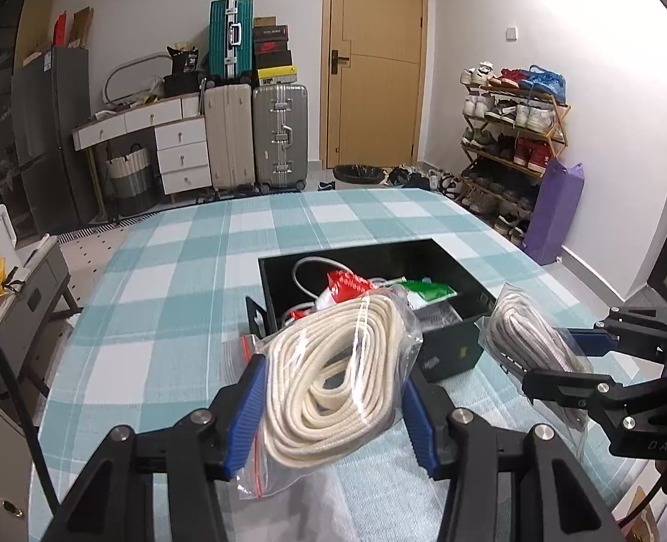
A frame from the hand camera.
distance from pixel x=211, y=108 to pixel x=408, y=334 (millimeters):
1871
pixel x=570, y=271 z-depth (millimeters):
1211
distance from camera to pixel x=226, y=247 (millimeters):
406
pixel x=408, y=334 depth (from camera) (millimeters):
116
pixel x=290, y=216 z-depth (millimeters):
501
camera depth of pixel x=211, y=108 (millimeters):
1466
